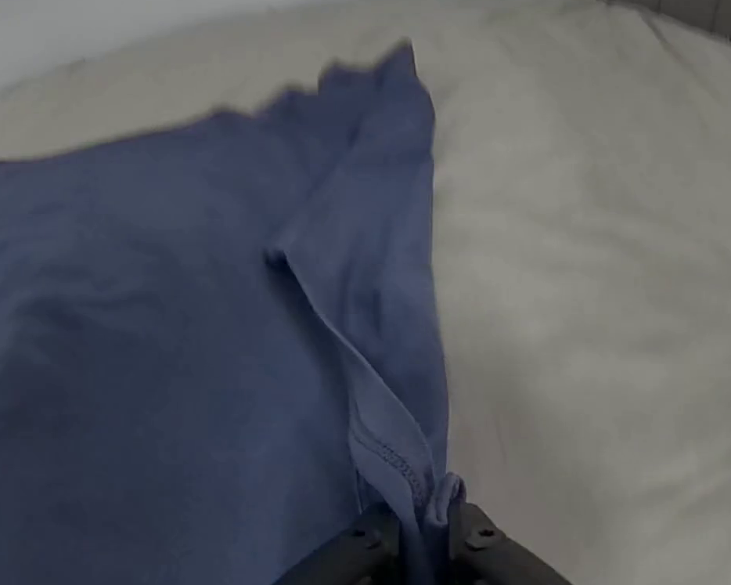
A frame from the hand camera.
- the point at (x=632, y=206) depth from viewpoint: 24 centimeters
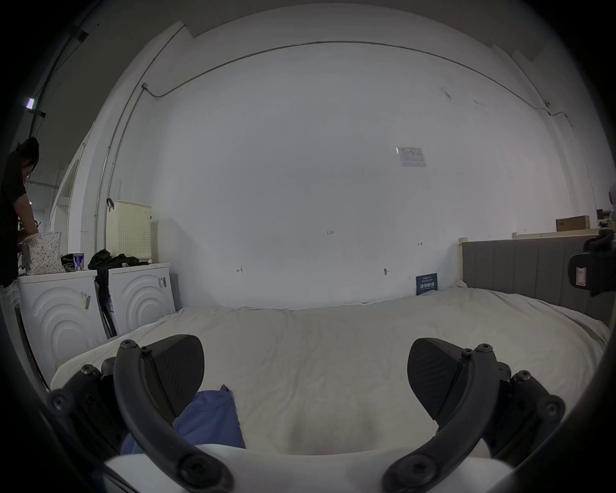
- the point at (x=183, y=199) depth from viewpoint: 128 centimeters
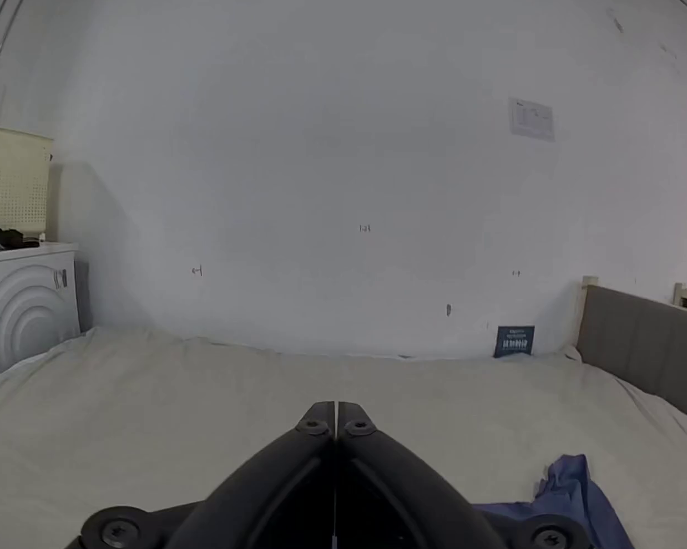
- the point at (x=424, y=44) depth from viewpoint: 101 centimeters
